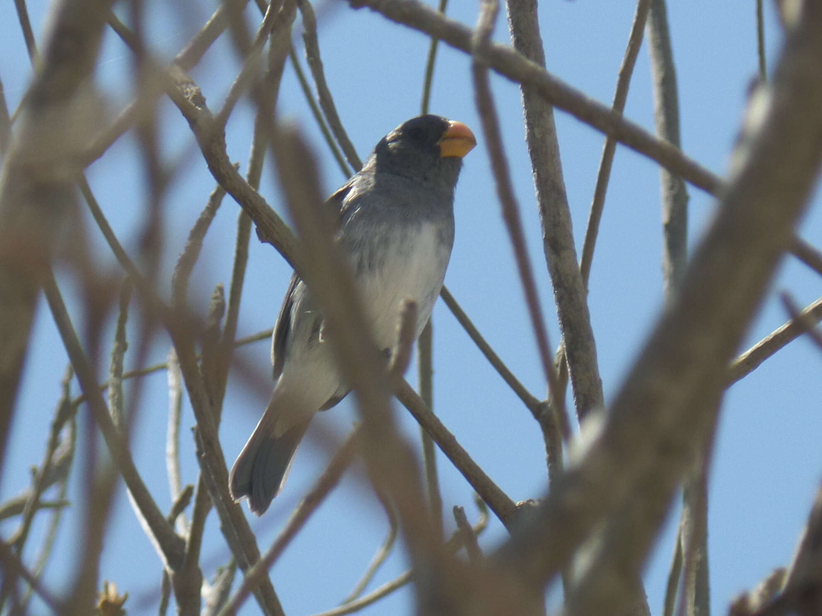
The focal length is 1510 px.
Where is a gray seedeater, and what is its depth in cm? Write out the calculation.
Position in the image: (384, 279)
Endpoints: (242, 496), (453, 121)
Size in the image = √((453 − 242)² + (496 − 121)²) = 430 px
Real size ≈ 10.8 cm
Distance from the camera = focal length × real size ÷ size in the image = 1510 × 10.8 ÷ 430 = 37.9 cm
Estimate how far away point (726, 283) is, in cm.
16.8
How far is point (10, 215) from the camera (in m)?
0.172
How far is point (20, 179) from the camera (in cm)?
17.3
